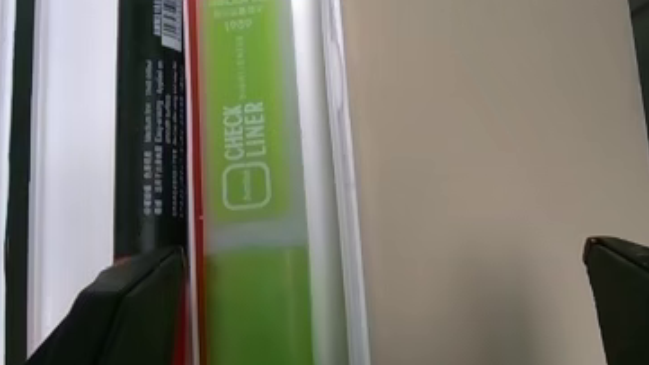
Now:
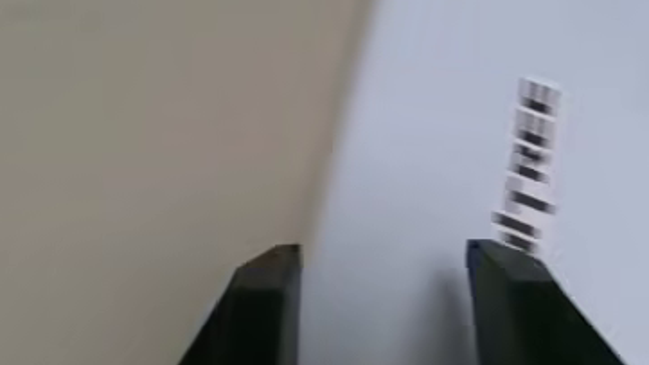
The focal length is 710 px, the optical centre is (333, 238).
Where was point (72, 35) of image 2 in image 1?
out of view
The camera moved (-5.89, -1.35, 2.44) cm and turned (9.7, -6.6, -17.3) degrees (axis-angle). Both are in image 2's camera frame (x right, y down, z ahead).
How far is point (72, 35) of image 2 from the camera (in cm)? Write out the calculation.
Same point in image 1: out of view, so can't triangulate
Estimated depth ≈ 21.4 cm
